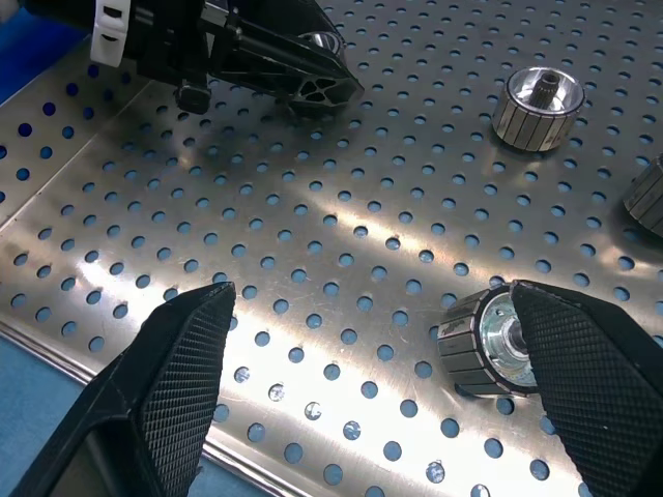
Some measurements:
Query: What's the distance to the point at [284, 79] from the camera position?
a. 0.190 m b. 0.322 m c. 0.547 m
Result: a.
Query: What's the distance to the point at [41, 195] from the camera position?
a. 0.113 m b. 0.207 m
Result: b.
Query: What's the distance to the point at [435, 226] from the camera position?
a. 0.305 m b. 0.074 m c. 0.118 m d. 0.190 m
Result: d.
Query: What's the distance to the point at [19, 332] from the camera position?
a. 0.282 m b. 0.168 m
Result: b.
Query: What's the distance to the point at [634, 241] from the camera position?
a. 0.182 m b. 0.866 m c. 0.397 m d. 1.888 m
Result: a.
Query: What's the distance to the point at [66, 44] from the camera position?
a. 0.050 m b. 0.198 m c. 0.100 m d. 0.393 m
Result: b.
